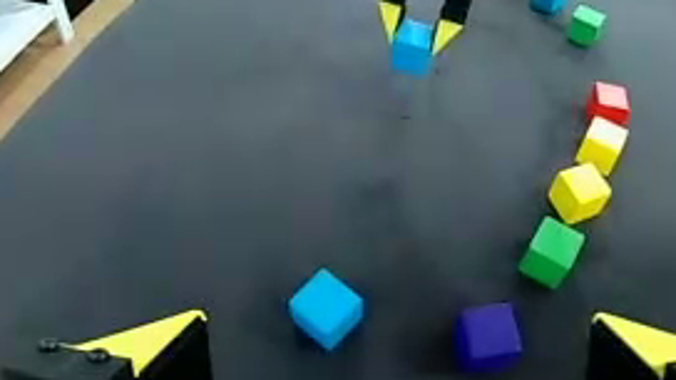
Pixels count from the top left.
1. Does the blue cube at (326, 306) have a width larger than 3 in? True or false?
false
2. Quick one: depth of the yellow cube at (580, 192)? In inches, please.
Estimated at 13.8 in.
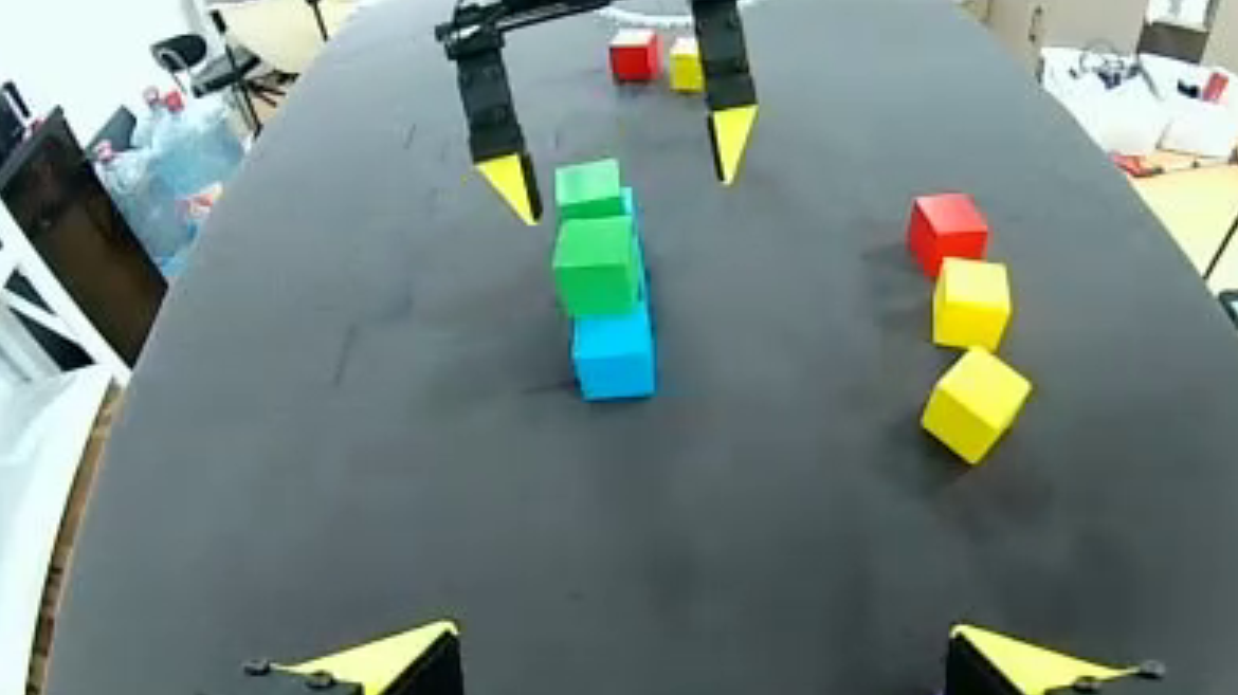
3. Quick one: depth of the green cube at (595, 258)? In inches, please.
Estimated at 10.1 in.
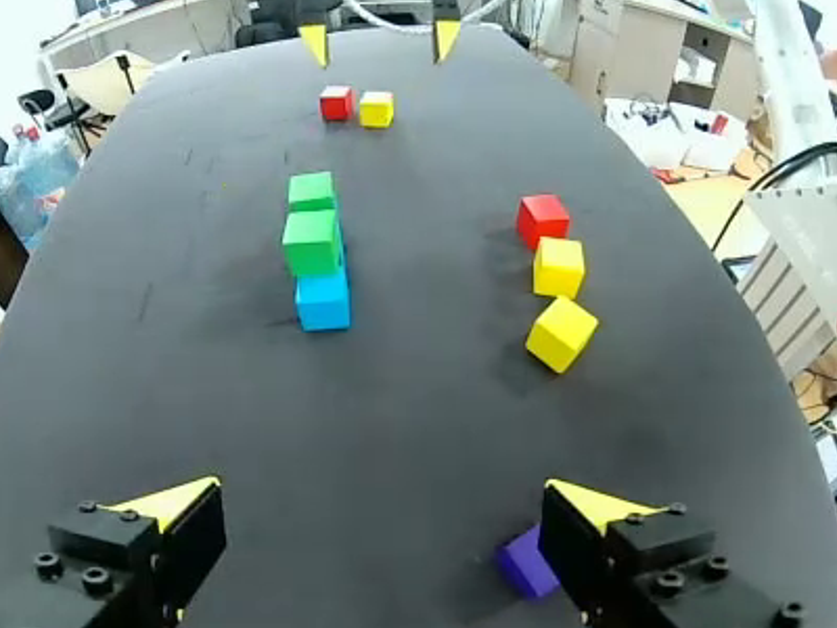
4. Quick one: depth of the purple cube at (519, 557)? In inches, please.
Estimated at 6.8 in.
